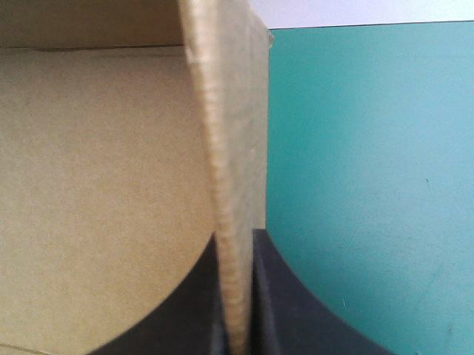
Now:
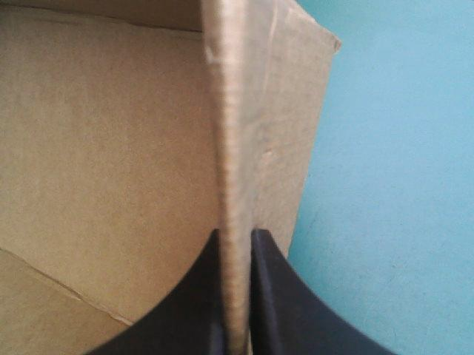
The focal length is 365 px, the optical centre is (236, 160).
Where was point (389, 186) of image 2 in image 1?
[334, 183]
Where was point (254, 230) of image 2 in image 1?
moved
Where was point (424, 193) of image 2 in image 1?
[362, 184]
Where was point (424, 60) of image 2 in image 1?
[356, 80]
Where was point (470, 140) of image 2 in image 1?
[396, 137]
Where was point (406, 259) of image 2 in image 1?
[350, 238]
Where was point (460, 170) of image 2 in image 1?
[389, 161]
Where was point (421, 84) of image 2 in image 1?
[355, 99]
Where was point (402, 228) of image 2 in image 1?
[346, 215]
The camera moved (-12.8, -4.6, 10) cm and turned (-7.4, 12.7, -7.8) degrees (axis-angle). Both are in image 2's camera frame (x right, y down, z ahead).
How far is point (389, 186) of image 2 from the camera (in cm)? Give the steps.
Match in image 1: (334, 183)
Lens distortion: small
Corrected for the turn = (334, 183) rotated by (7.4, -12.7, 7.8) degrees = (250, 143)
Disparity in x = 250 - 389 = -139 px
Pixels from centre = 250 - 236 = 14 px
Depth = (focal length * move right - pixels from centre * move ahead) / disparity = (365 * (-12.8) - 14 * 10) / (-139) = (-4672 - 140) / (-139) = -4812 / (-139) = 34.6 cm
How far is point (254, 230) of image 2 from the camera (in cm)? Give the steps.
Match in image 1: it moved, so can't triangulate
Estimated depth: about 11.8 cm
